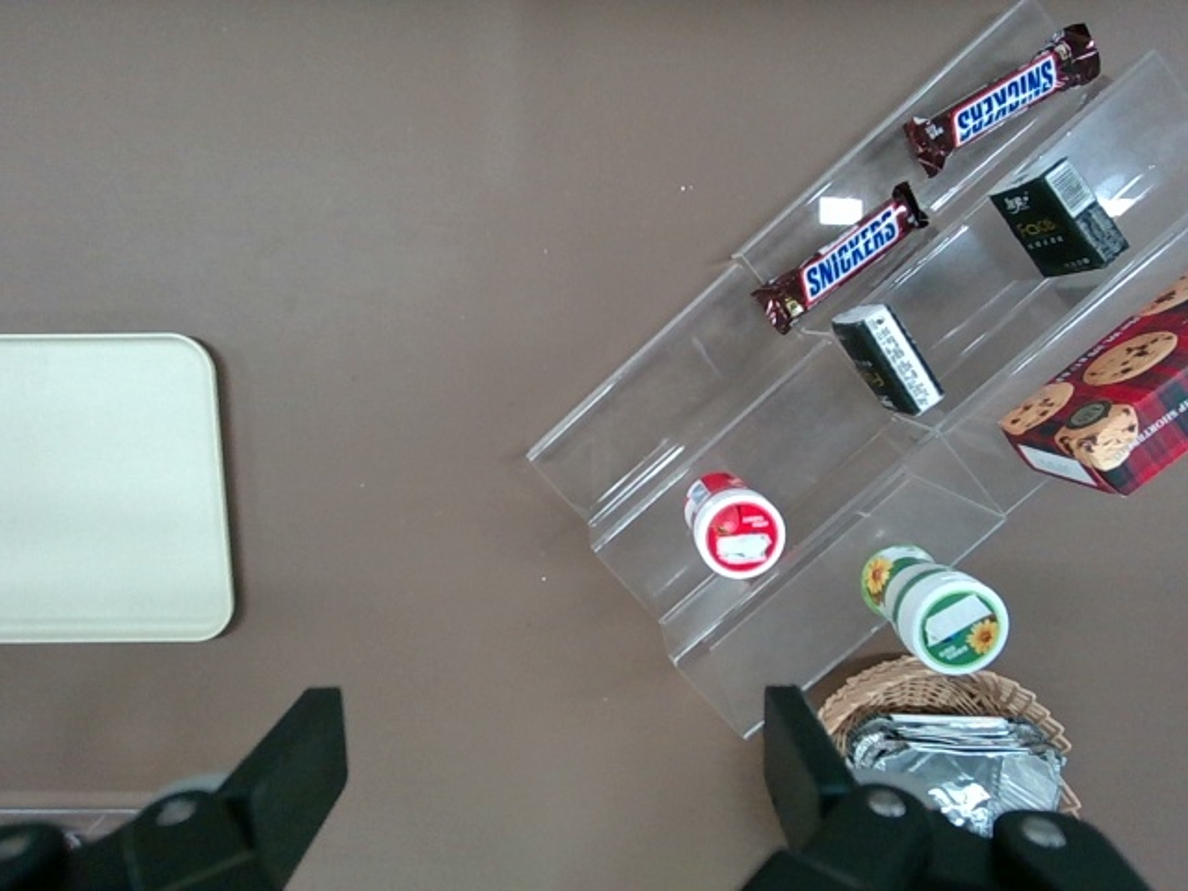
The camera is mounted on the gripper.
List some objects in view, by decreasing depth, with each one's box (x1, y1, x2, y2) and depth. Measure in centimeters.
- wicker basket: [819, 657, 1080, 817]; 62.2 cm
- clear plastic organizer: [529, 54, 1188, 735]; 61.2 cm
- clear plastic organizer: [529, 0, 1108, 522]; 60.3 cm
- brown candy bar: [752, 182, 928, 334]; 52.4 cm
- small black box: [832, 304, 943, 416]; 43.4 cm
- white red-labeled container: [685, 473, 787, 579]; 41.1 cm
- white red-labeled container: [861, 546, 1010, 676]; 38.2 cm

